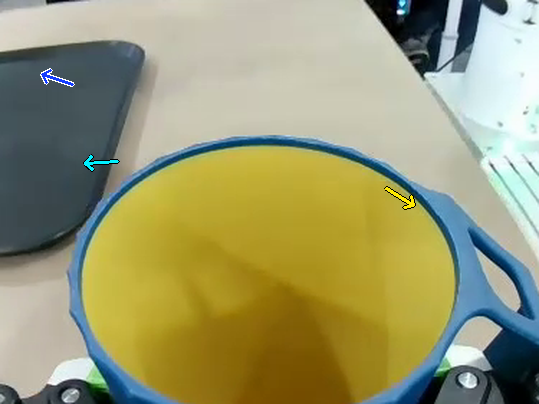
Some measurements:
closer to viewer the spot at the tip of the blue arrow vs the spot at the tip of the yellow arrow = spot at the tip of the yellow arrow
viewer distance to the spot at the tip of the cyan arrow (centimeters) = 39
